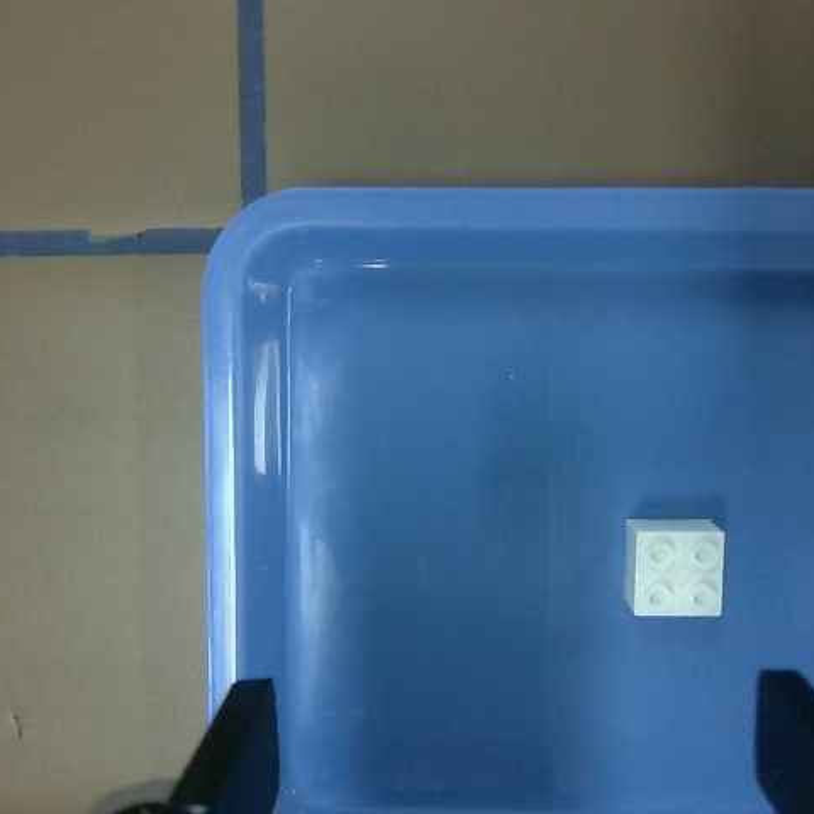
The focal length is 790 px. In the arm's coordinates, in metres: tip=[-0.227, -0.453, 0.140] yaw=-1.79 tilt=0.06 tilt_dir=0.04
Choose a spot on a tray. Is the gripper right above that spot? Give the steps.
Tray: at (462, 380)
Going straight down, the gripper lands at: (490, 537)
Offset right in the image ≈ -0.010 m
Offset up in the image ≈ 0.061 m
Image right, in the arm's axes = (cos(yaw), sin(yaw)) = (cos(-1.79), sin(-1.79)) = (-0.217, -0.976)
Image up, in the arm's axes = (-sin(yaw), cos(yaw)) = (0.976, -0.217)
Move = offset right × image right + offset up × image up = -0.010 × (-0.217, -0.976) + 0.061 × (0.976, -0.217) = (0.062, -0.003) m
Goal = tip + move = (-0.227, -0.453) + (0.062, -0.003) = (-0.165, -0.456) m
Length of the move = √(0.062² + (-0.003)²) = 0.062 m
Lined up (within 0.02 m)? 0.062 ≥ 0.02, so no
